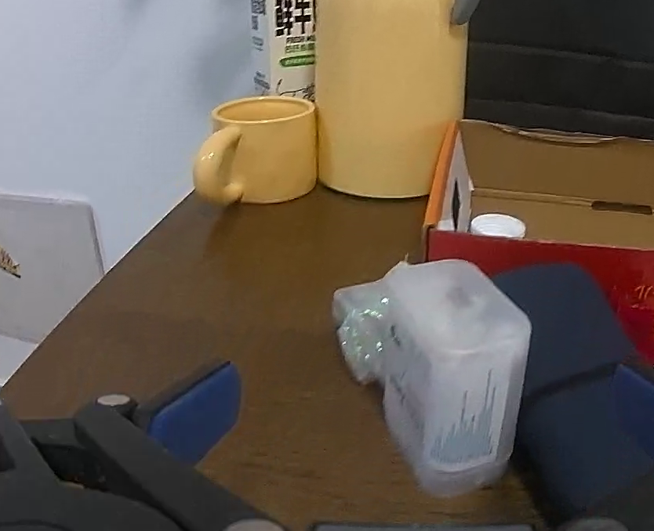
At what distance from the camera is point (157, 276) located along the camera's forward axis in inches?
16.42

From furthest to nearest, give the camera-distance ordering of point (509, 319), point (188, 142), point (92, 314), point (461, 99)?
point (188, 142) → point (461, 99) → point (92, 314) → point (509, 319)

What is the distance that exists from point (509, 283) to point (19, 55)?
0.915 metres

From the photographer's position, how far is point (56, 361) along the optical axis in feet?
1.077

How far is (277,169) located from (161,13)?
0.417 meters

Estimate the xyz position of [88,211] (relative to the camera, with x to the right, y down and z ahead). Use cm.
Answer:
(-41.2, -8.5, 94.4)

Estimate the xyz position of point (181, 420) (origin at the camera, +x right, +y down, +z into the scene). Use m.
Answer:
(-0.031, 0.032, 0.116)

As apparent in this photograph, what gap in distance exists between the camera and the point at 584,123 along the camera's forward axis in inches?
22.93

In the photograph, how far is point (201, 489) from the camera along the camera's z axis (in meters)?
0.074

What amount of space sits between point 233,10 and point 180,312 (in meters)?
0.517

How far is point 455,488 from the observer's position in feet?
0.770

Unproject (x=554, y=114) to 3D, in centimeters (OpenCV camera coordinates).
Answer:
(24.4, -16.4, 58.8)

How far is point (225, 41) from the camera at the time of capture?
0.759 m

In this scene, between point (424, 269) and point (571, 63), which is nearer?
point (424, 269)

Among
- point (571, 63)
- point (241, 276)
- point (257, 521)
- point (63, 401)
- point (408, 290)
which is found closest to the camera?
point (257, 521)

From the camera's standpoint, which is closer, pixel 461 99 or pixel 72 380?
pixel 72 380

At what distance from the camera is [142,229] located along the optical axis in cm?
93.9

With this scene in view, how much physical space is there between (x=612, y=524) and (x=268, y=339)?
11.68 inches

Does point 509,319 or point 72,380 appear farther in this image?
point 72,380

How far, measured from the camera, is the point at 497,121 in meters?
0.609

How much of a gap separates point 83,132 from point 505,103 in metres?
0.659

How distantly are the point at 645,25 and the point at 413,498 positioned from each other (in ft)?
1.756

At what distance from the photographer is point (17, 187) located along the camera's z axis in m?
0.972
